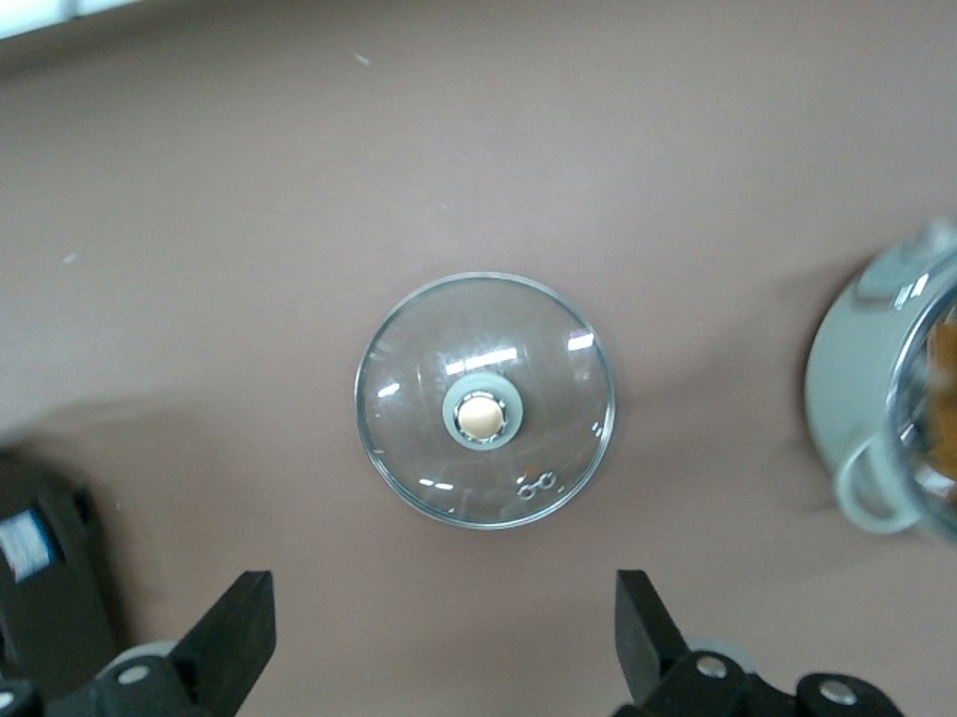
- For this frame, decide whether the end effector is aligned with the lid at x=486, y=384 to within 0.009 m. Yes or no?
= no
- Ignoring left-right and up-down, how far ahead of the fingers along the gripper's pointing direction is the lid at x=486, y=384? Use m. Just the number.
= 0.348
